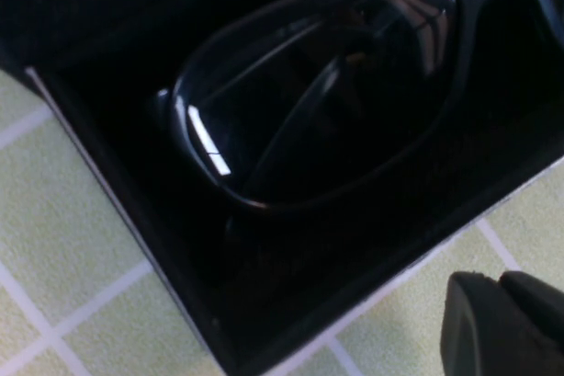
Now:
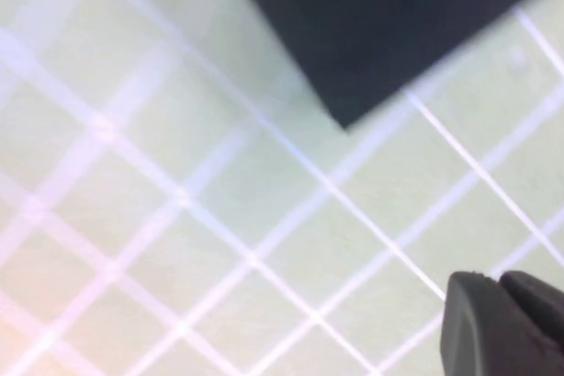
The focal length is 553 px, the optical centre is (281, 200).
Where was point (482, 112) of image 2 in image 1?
[425, 362]
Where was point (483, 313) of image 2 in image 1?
on the gripper
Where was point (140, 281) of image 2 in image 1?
out of view
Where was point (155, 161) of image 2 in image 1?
out of view
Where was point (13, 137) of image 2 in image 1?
out of view
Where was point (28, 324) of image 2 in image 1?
out of view
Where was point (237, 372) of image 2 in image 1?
out of view
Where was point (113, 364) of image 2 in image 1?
out of view
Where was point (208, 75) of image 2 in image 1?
out of view
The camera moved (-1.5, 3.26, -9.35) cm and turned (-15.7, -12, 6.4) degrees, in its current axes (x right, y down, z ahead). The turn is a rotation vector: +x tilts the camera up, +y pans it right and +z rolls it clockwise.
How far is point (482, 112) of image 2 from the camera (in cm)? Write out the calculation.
Match in image 1: (425, 362)
Lens distortion: small
Without the rotation = (425, 362) rotated by (15.7, 12, -6.4) degrees = (560, 188)
Disparity in x = 560 − 482 = 78 px
Pixels from centre = 560 − 281 = 279 px
Depth = (focal length × move right − pixels from centre × move ahead) ÷ disparity = (553 × (-1.5) − 279 × (-9.35)) ÷ 78 = (-829.5 − (-2608.65)) ÷ 78 = 1779.15 ÷ 78 = 22.8 cm
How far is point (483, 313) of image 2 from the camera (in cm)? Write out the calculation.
Match in image 1: it moves with the camera, so can't triangulate
Estimated depth ≈ 9.2 cm
